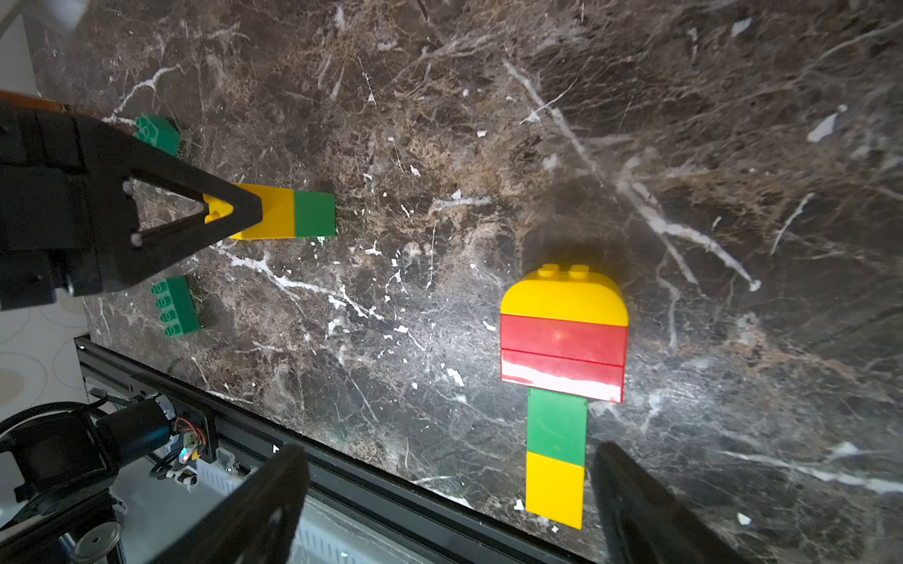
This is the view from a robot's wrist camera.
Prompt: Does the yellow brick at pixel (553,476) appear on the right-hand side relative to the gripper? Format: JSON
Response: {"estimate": true}

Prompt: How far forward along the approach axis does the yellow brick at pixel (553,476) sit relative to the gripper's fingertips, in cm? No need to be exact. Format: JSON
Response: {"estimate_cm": 5}

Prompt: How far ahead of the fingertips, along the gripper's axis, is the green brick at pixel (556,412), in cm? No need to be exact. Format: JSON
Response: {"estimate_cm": 6}

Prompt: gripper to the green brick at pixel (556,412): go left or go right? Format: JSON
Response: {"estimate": "right"}

